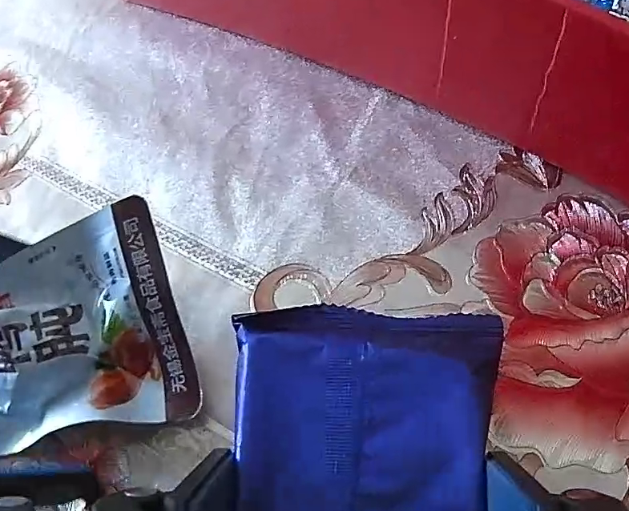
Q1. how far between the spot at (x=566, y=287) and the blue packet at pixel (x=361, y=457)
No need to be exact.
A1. 9cm.

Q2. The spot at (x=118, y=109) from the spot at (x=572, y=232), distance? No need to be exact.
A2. 18cm.

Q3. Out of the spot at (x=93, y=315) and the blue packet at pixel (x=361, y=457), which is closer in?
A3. The blue packet at pixel (x=361, y=457).

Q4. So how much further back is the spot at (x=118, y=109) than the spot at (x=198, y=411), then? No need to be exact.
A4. 6cm.

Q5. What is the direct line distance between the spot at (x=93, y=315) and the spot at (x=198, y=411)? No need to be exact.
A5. 4cm.

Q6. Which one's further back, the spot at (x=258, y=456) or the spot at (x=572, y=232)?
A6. The spot at (x=572, y=232).

